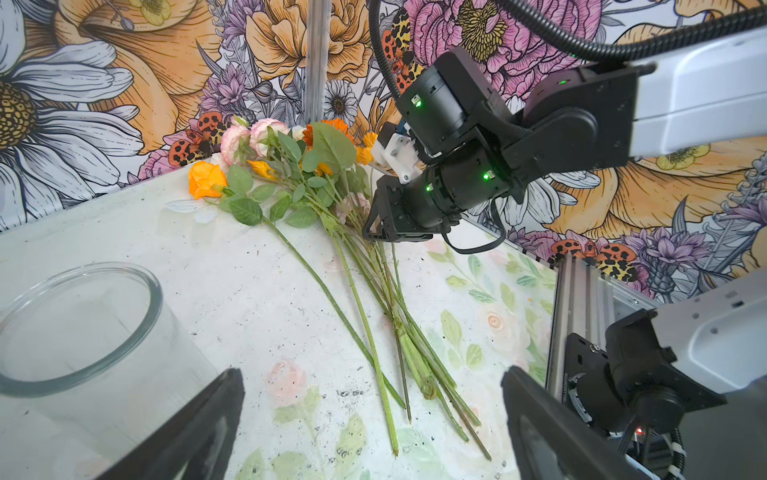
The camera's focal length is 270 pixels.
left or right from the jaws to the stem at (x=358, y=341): left
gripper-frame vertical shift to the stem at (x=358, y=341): down by 19.5 cm
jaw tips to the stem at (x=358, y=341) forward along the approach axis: 19.8 cm
